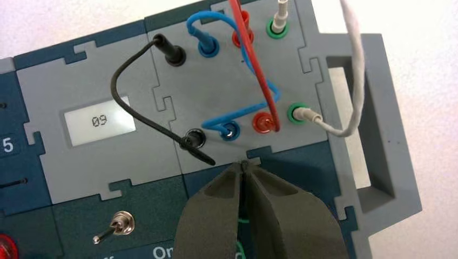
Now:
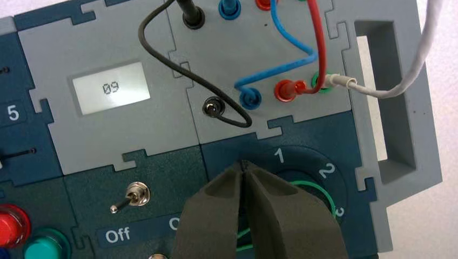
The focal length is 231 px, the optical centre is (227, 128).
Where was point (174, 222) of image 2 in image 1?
[157, 251]
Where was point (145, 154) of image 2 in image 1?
[130, 183]
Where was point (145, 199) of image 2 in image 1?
[129, 229]
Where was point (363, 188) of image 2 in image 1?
[344, 217]
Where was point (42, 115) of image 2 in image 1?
[35, 146]
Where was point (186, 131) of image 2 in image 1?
[169, 161]
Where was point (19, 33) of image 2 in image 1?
[17, 72]
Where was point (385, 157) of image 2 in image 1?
[368, 184]
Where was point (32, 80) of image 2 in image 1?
[27, 114]
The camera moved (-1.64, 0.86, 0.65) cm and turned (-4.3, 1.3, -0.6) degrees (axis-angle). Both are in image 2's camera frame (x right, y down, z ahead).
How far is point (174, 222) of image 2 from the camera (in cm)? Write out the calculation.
In image 1: (157, 251)
Lens distortion: small
With the camera's turn undone = (157, 251) rotated by (4.3, -1.3, 0.6) degrees = (153, 230)
Disparity in x = 153 - 174 = -21 px
Pixels from centre = 153 - 227 = -74 px
Depth = (focal length × move right - pixels from centre × move ahead) / disparity = (231 × (-1.64) - (-74) × 0.65) / (-21) = (-378.84 - (-48.1)) / (-21) = -330.74 / (-21) = 15.7 cm
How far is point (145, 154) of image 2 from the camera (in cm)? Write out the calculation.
In image 1: (130, 183)
Lens distortion: small
With the camera's turn undone = (130, 183) rotated by (4.3, -1.3, 0.6) degrees = (125, 164)
Disparity in x = 125 - 145 = -20 px
Pixels from centre = 125 - 227 = -102 px
Depth = (focal length × move right - pixels from centre × move ahead) / disparity = (231 × (-1.64) - (-102) × 0.65) / (-20) = (-378.84 - (-66.3)) / (-20) = -312.54 / (-20) = 15.6 cm
